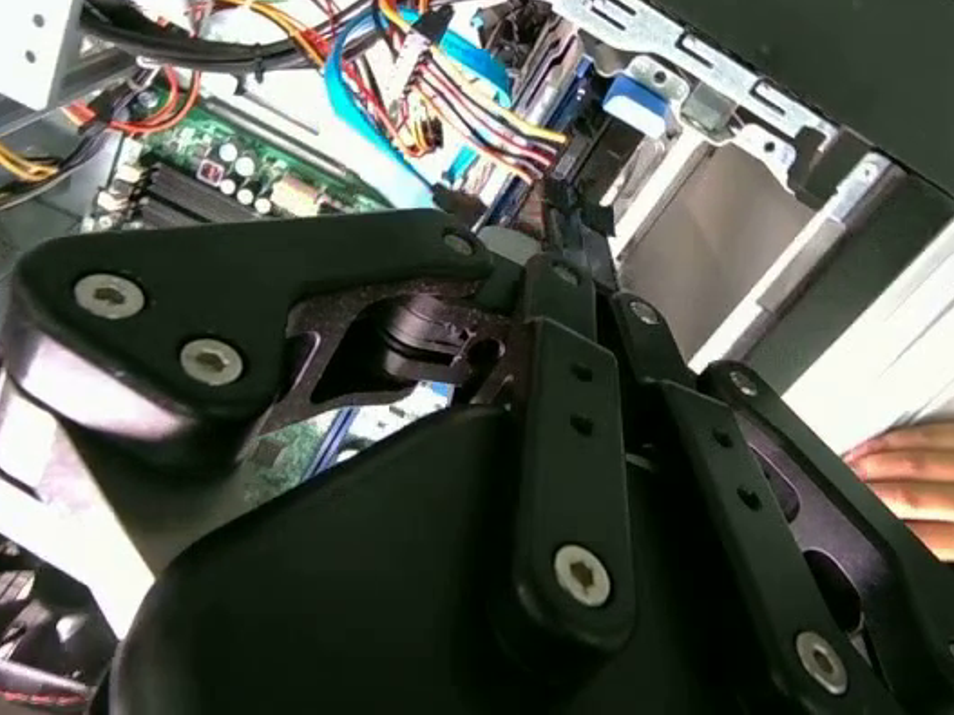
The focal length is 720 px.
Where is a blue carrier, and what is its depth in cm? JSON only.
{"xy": [638, 98], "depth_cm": 18.3}
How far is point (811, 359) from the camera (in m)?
0.204
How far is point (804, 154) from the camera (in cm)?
18.6
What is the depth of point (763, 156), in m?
0.193
